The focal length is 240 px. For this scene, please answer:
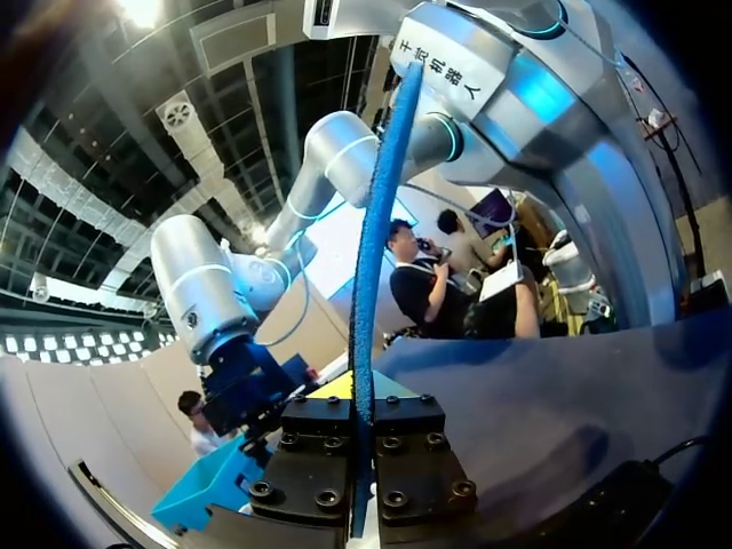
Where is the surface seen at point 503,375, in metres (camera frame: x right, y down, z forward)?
(0.235, 0.161, 0.336)

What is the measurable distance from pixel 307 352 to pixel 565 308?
7.637ft

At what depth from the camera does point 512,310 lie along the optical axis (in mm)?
1017

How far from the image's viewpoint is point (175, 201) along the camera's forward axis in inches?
132.02

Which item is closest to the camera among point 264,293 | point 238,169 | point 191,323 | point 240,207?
point 191,323

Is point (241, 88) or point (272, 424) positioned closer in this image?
point (272, 424)

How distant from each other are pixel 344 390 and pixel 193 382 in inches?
111.33

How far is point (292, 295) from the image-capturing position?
2367 mm

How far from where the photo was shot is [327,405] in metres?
0.08

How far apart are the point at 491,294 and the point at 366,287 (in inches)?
48.08

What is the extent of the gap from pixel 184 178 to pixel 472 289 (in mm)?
5002

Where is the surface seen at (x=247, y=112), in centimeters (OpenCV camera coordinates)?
(-213.8, -307.2, 327.1)

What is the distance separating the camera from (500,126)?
0.30 metres

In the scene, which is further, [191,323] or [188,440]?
[188,440]

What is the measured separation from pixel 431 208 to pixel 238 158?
4148mm

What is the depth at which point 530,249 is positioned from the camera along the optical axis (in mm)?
1947

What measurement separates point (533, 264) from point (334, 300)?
1972 millimetres

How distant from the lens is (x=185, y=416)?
1630 mm

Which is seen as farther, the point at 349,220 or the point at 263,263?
the point at 349,220

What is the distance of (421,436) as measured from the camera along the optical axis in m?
0.07

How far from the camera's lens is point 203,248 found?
24.0 centimetres

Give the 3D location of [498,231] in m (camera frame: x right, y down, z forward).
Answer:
(1.457, -0.526, 2.310)

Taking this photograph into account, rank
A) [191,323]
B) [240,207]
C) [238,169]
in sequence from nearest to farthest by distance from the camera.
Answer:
[191,323], [238,169], [240,207]
